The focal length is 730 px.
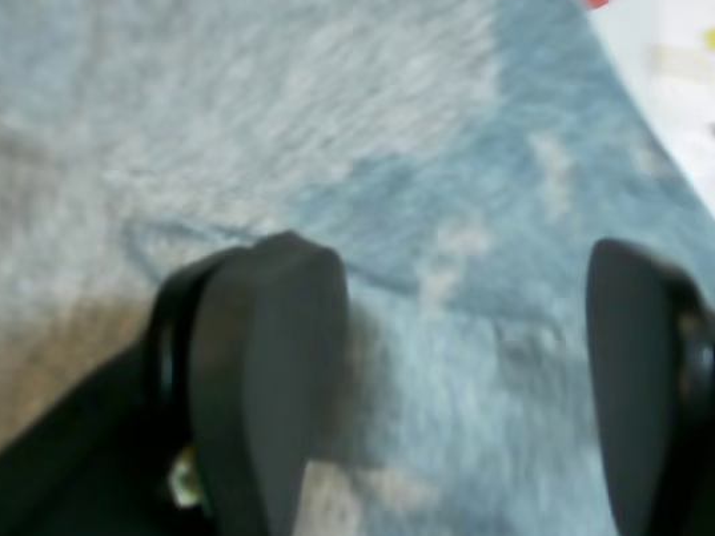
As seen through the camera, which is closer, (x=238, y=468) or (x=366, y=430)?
(x=238, y=468)

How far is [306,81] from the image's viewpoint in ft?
0.594

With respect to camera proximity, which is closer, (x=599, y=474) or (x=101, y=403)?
(x=101, y=403)

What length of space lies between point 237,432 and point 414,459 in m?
0.100

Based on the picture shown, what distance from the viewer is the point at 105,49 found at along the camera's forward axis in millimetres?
183

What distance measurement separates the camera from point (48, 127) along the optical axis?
183mm

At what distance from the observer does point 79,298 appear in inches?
7.11

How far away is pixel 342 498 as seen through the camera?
0.176m

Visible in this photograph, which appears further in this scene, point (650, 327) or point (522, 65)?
point (522, 65)

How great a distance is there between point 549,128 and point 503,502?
0.304ft

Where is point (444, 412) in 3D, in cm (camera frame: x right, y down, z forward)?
(2.1, 3.5, 17.5)

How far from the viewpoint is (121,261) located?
7.10 inches

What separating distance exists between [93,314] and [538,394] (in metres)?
0.108

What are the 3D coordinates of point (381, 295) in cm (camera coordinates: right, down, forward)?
(0.6, 0.7, 17.7)

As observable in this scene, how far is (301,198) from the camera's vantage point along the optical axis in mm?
179

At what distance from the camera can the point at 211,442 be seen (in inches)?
3.28

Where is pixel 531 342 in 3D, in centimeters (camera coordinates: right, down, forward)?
(4.3, 1.8, 17.4)

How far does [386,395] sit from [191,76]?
0.294 feet

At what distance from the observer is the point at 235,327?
0.282 ft
